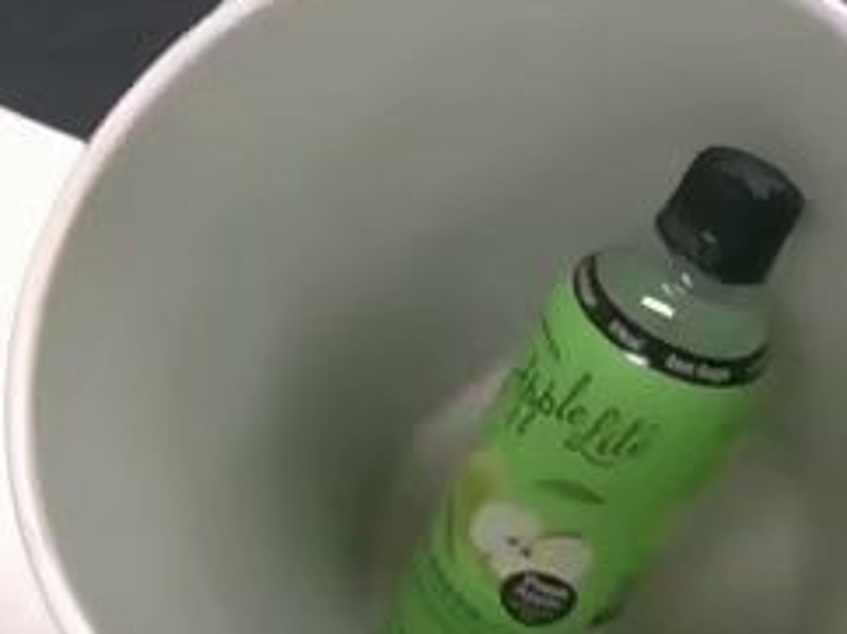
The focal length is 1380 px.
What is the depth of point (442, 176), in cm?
39.9
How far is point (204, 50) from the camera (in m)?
0.315
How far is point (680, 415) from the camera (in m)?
0.347
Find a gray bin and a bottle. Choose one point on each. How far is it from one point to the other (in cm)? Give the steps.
Gray bin: at (260, 243), depth ~ 37.1 cm
Bottle: at (568, 485), depth ~ 36.2 cm
Offset across the image ~ 10.4 cm
Depth offset = 37.1 - 36.2 = 0.9 cm
Total distance = sqrt(offset across the image**2 + depth offset**2) = sqrt(10.4**2 + 0.9**2) = 10.4 cm
